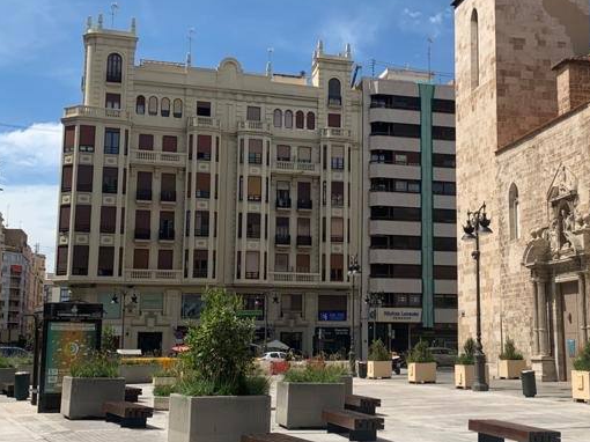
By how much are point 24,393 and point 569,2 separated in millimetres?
28629

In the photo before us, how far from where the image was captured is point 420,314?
66533 mm

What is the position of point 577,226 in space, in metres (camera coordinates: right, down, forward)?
(10.36, 0.19, 29.75)

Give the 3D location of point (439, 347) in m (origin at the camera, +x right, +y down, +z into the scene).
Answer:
(11.45, 10.05, 65.67)

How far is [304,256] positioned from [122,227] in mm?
13677

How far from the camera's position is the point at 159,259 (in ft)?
204

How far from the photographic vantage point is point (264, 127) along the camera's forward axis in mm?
64848

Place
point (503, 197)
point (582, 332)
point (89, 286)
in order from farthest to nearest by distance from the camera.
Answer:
point (89, 286) → point (503, 197) → point (582, 332)

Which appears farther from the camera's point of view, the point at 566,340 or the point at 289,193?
the point at 289,193

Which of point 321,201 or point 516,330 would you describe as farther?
point 321,201

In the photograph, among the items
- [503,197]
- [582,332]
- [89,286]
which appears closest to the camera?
[582,332]

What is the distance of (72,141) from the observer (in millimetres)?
61878

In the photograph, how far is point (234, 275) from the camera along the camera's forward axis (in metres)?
62.8

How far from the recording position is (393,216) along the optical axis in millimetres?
67897

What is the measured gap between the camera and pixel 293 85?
66.7 m

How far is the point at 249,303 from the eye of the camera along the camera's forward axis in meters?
62.2

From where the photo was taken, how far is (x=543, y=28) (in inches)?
1462

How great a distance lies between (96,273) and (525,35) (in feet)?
118

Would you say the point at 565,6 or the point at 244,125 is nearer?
the point at 565,6

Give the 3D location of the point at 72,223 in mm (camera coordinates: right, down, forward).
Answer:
(-15495, 180, 60796)

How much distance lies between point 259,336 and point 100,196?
15.2 metres

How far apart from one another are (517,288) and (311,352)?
29097 mm

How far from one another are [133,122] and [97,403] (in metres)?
48.1
